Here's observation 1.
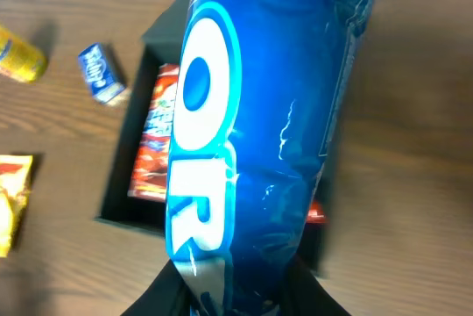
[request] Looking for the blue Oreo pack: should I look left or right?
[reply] Left.
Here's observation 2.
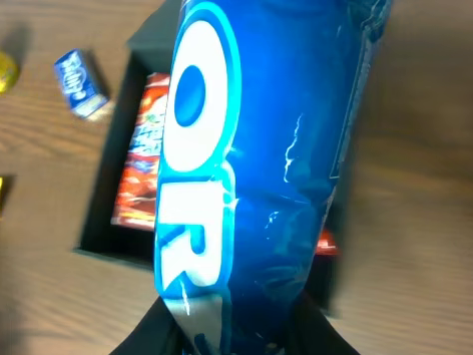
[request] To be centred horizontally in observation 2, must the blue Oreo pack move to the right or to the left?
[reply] Right.
